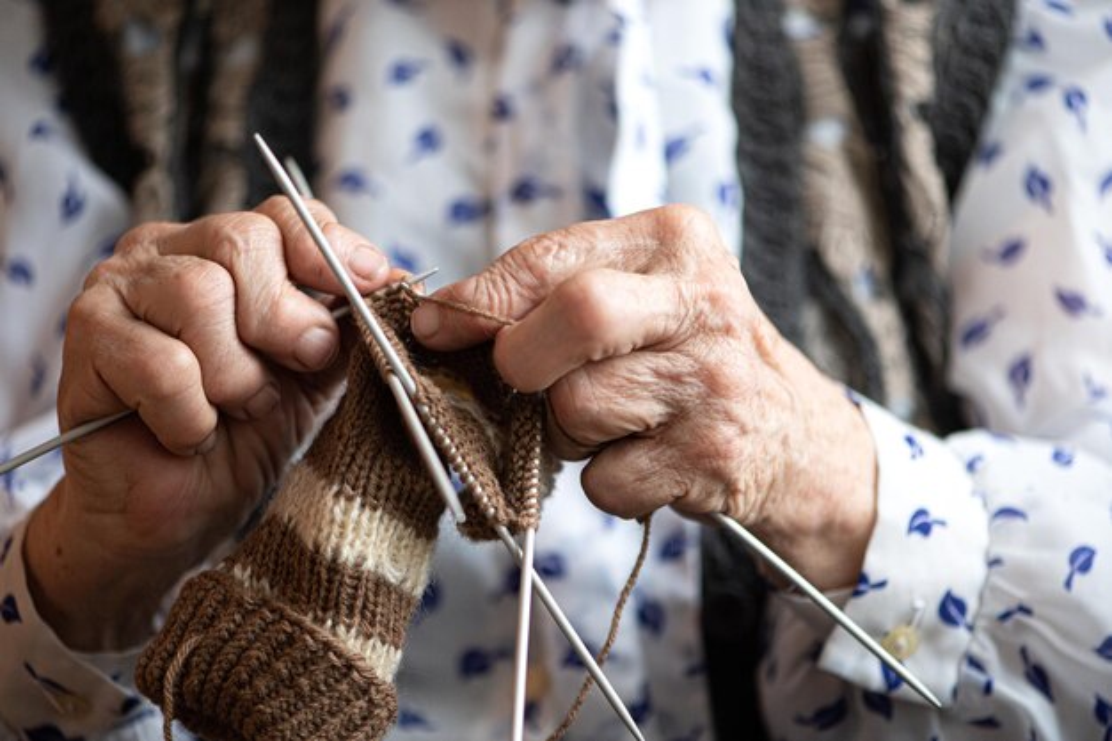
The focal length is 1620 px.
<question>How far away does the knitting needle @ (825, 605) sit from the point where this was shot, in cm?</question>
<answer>40.5 cm.</answer>
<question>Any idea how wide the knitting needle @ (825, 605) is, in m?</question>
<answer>0.003 m.</answer>
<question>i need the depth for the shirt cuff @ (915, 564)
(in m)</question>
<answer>0.457 m.</answer>
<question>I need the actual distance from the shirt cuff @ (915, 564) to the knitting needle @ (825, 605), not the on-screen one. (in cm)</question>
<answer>6.2 cm.</answer>
